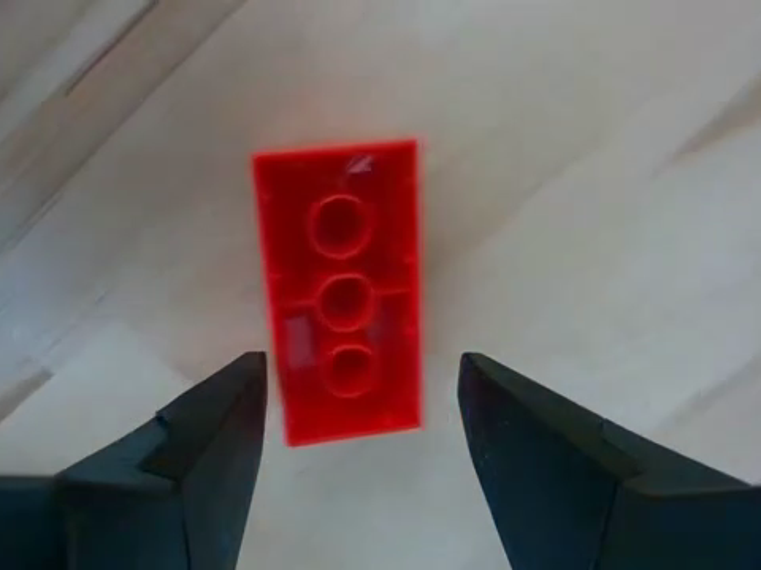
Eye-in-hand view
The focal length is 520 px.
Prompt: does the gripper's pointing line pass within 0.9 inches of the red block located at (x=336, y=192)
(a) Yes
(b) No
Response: b

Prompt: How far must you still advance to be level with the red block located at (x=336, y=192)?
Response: 1.3 centimeters

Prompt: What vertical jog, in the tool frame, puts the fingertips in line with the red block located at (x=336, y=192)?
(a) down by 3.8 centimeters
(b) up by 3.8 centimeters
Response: b

